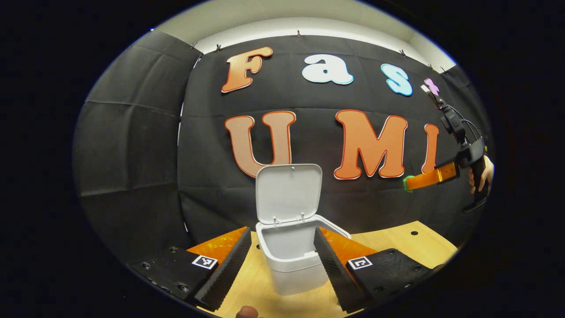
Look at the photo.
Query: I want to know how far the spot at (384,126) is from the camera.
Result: Looks like 0.503 meters.
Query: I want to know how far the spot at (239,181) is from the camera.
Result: Looks like 0.725 meters.
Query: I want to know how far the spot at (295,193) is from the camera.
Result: Looks like 0.451 meters.
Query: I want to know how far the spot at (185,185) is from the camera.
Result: Looks like 0.657 meters.
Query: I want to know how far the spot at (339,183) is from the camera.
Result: Looks like 0.603 meters.
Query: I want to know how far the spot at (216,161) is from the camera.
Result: Looks like 0.704 meters.
